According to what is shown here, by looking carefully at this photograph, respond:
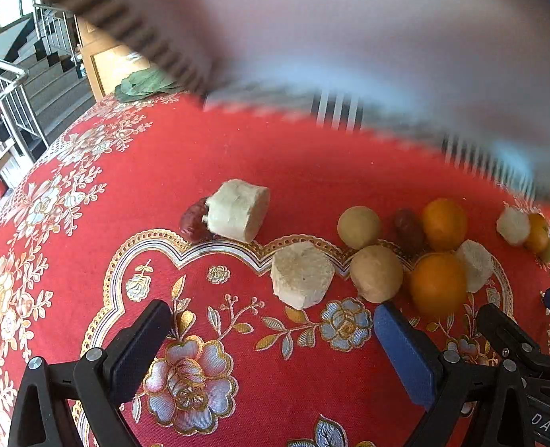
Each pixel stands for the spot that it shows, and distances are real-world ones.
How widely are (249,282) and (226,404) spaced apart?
0.205 feet

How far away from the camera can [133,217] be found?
0.150 m

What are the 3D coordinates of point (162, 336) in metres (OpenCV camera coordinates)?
(-0.052, 0.051, 0.095)

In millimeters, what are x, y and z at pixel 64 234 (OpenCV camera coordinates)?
(-165, 5, 140)

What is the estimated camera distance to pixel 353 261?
0.109 meters

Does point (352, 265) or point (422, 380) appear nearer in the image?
point (422, 380)

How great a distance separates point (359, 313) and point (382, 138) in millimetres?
176

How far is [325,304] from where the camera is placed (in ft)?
0.378

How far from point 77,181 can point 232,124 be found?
16.6cm

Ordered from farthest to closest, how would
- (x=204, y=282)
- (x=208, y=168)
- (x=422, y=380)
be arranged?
(x=208, y=168)
(x=204, y=282)
(x=422, y=380)

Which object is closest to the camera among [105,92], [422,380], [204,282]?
[422,380]

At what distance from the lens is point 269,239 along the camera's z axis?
139 millimetres

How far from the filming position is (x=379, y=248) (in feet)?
0.353

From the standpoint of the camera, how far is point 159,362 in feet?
0.308

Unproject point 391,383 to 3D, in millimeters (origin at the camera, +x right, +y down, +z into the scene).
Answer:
(56, 74, 88)

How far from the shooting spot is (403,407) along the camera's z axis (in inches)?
3.12

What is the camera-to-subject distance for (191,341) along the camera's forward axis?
0.334 feet

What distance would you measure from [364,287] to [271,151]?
0.132 metres

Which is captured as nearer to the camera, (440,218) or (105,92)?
(440,218)

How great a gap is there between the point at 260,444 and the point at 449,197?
0.216 metres

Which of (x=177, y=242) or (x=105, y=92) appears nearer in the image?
(x=177, y=242)

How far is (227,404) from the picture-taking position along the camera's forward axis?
0.084 meters

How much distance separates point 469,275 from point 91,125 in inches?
17.48
